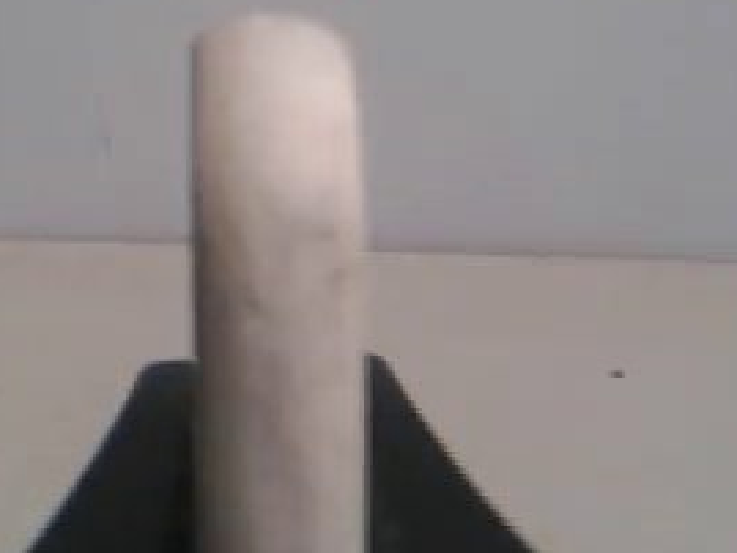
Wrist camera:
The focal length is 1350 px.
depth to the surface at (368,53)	44.8 centimeters
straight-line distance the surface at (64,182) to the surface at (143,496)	43.2 centimeters
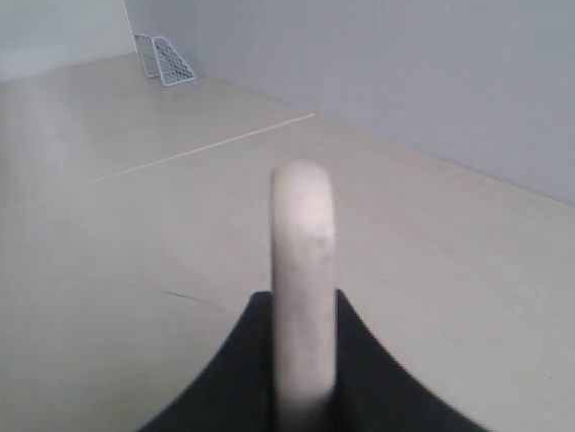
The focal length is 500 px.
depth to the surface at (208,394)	7.9 centimeters
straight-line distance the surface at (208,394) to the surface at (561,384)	29.5 centimeters
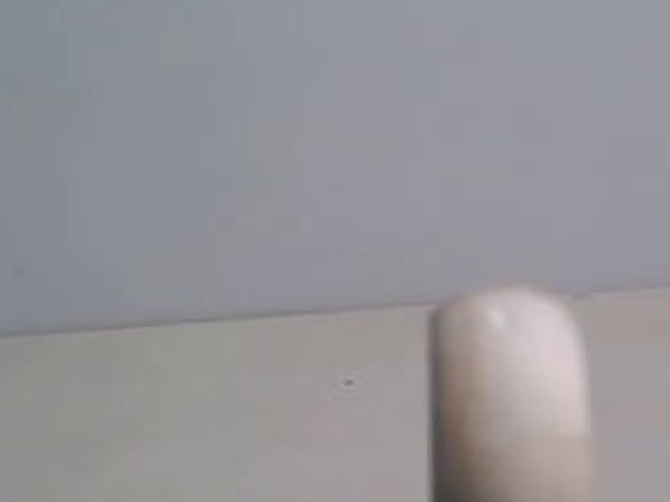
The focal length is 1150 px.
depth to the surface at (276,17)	54.8 centimeters
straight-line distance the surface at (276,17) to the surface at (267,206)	10.7 centimeters
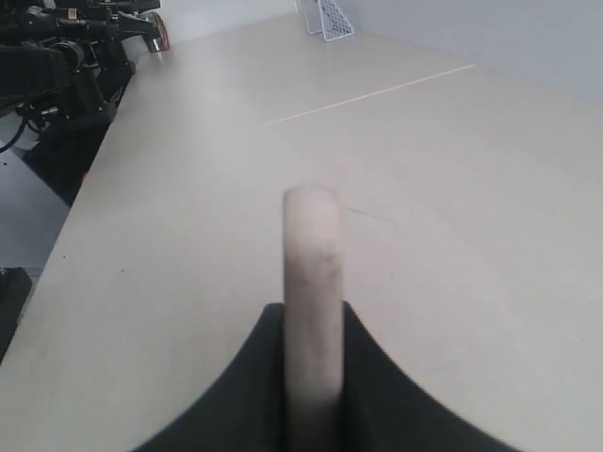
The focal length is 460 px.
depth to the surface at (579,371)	28.2 centimeters
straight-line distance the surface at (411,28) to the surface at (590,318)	88.4 centimeters
